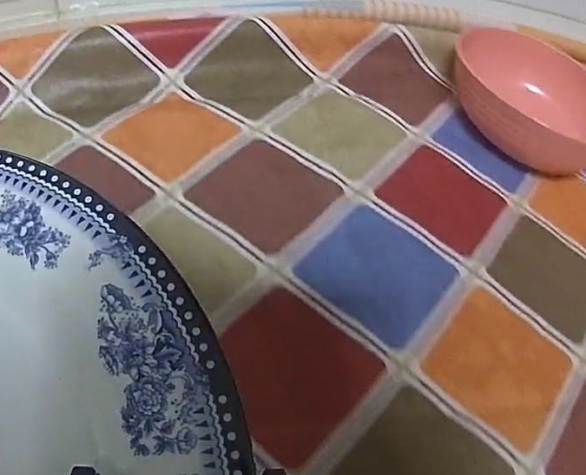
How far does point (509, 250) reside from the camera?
0.906 feet

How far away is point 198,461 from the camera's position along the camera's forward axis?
0.336ft

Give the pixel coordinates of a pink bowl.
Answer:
[539, 112]

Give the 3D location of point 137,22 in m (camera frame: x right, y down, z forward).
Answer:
(-0.095, -0.146, 0.326)

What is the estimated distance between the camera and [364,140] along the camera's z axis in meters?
0.318

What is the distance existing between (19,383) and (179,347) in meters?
0.042

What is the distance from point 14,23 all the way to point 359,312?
30.4 centimetres

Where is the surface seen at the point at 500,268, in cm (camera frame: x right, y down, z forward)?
(10.9, 1.2, 26.6)

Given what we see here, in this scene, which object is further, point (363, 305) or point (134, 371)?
point (363, 305)

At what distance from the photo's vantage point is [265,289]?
23.9cm

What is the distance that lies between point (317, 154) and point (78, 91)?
0.158m

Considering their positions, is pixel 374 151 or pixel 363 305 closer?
pixel 363 305

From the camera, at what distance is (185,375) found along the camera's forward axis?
11.1 cm

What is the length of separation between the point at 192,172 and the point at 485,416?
190mm

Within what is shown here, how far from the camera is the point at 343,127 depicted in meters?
0.323

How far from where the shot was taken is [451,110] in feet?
1.154

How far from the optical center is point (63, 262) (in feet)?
0.405

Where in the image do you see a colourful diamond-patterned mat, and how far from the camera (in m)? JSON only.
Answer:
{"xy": [387, 281], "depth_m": 0.250}

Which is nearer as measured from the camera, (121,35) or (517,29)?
(121,35)
